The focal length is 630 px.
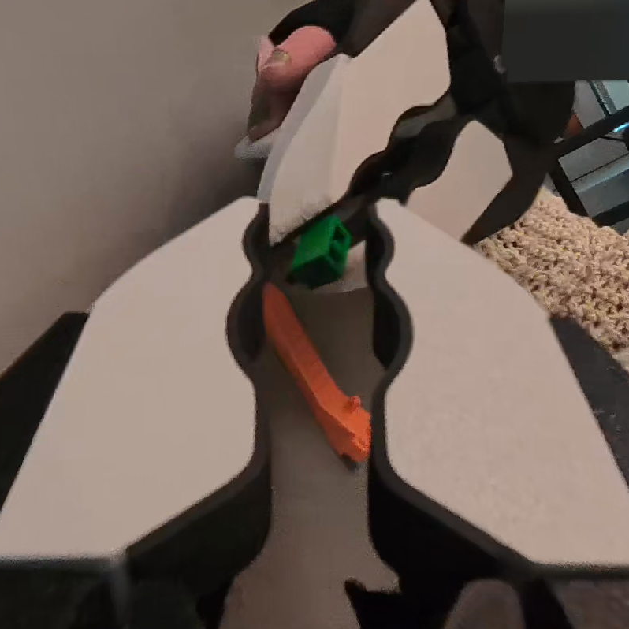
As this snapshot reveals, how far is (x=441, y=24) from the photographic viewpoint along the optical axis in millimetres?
182

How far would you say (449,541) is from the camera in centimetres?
7.0

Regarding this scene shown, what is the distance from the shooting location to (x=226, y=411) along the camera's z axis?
0.08 m

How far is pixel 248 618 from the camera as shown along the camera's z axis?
7.08 inches

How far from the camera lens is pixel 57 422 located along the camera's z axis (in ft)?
0.26

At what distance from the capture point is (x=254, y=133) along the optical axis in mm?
190

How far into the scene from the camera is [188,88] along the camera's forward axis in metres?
0.26
